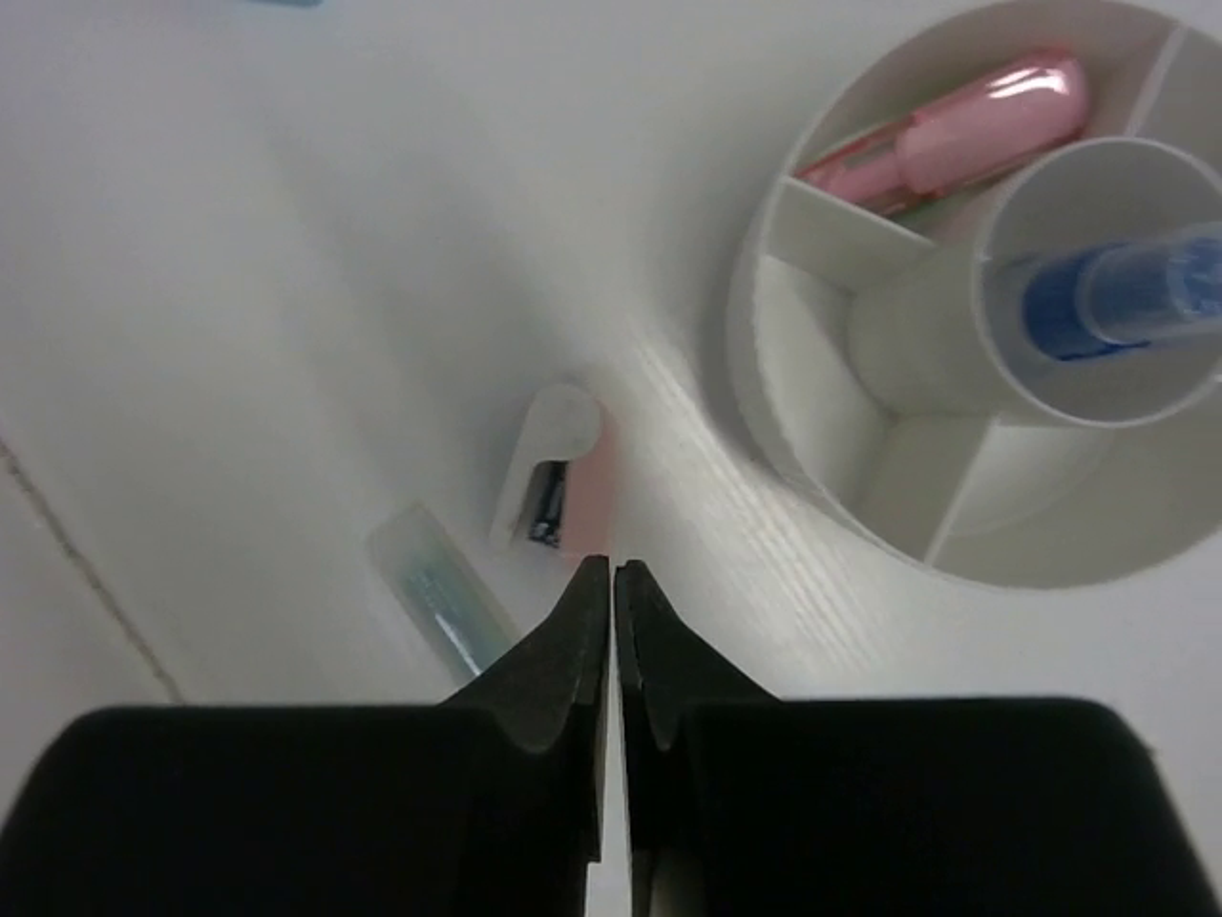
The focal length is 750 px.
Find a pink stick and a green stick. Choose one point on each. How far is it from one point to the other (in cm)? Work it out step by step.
Pink stick: at (974, 117), depth: about 20.5 cm
Green stick: at (442, 610), depth: about 28.7 cm
Offset across the image: about 22.5 cm
Depth offset = 28.7 - 20.5 = 8.2 cm
Straight-line distance = sqrt(offset across the image^2 + depth offset^2) = sqrt(22.5^2 + 8.2^2) = 23.9 cm
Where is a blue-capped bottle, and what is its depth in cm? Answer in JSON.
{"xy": [1125, 287], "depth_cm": 13.2}
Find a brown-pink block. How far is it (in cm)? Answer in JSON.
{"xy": [566, 476], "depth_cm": 26.3}
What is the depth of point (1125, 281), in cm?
13.1
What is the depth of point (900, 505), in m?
0.217
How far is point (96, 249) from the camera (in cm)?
27.7
